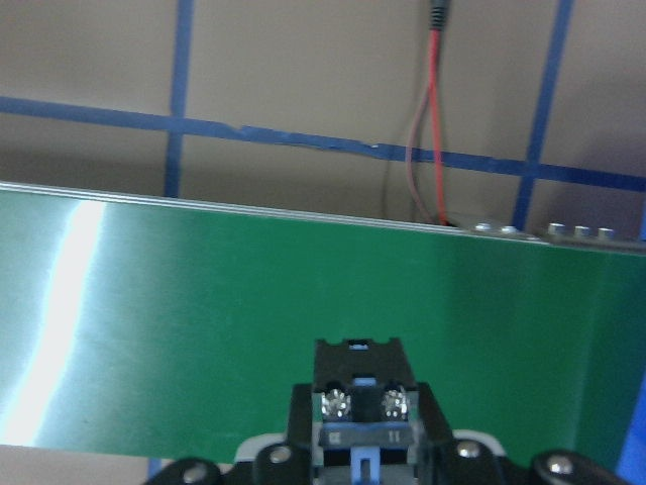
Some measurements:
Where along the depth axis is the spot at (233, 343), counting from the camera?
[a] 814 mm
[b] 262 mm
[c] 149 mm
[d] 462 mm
b

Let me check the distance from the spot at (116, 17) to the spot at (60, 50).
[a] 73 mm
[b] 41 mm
b

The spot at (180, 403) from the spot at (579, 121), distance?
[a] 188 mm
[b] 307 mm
b

